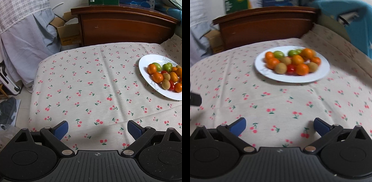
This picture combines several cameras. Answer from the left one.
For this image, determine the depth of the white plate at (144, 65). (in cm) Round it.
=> It's roughly 29 centimeters from the lens.
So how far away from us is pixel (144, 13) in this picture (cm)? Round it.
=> 29 centimeters.
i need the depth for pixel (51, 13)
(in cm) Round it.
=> Depth: 49 centimeters.
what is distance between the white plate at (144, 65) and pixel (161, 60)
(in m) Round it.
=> They're about 0.10 meters apart.
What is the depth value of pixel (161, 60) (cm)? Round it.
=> Roughly 31 centimeters from the viewpoint.
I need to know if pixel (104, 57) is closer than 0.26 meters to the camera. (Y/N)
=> N
